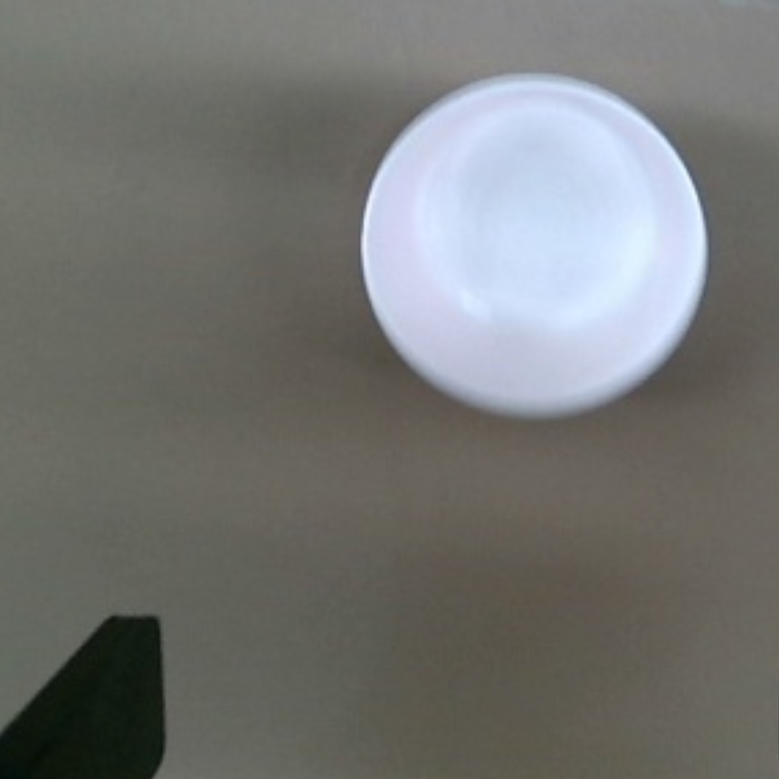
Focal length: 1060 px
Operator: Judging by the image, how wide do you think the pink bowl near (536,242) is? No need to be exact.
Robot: 13 cm
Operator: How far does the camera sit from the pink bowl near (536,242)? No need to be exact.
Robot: 40 cm
